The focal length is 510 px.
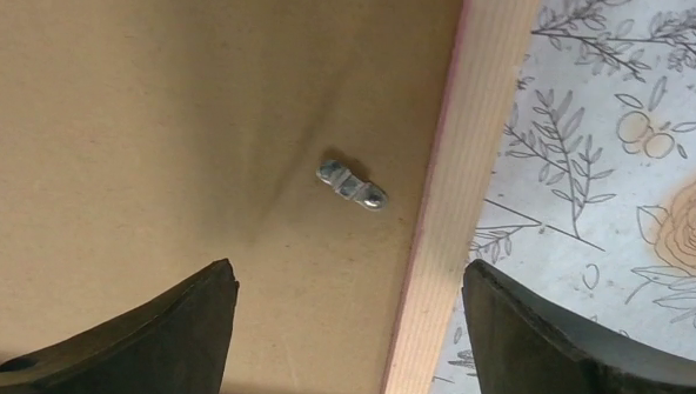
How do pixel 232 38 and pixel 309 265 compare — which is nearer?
pixel 232 38

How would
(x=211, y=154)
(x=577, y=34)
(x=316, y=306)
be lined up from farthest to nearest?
(x=316, y=306) > (x=211, y=154) > (x=577, y=34)

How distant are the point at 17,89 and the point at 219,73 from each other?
63 mm

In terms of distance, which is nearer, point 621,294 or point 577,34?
point 577,34

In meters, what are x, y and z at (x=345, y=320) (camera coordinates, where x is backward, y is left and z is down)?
(-0.184, 0.001, 0.045)

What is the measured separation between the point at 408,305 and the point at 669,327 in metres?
0.098

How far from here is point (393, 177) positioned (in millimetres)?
157

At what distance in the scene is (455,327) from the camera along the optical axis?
0.189m

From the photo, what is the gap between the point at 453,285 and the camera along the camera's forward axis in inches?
6.45

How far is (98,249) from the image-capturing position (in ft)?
0.582

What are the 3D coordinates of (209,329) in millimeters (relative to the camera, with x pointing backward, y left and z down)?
(-121, 33, 32)

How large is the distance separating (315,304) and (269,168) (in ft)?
0.176

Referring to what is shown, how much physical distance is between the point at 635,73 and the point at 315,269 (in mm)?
114

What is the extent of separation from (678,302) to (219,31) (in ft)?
0.579

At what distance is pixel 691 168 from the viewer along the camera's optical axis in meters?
0.151

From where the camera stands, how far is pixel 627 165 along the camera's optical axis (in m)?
0.152

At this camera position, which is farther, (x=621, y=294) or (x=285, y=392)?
(x=285, y=392)

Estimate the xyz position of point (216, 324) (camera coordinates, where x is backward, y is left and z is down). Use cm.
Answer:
(-12.8, 3.3, 3.2)

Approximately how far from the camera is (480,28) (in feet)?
0.424

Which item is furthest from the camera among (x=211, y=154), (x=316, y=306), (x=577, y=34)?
(x=316, y=306)

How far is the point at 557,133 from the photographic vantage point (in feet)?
0.488

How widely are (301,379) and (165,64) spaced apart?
0.125m

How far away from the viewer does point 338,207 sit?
0.164 m
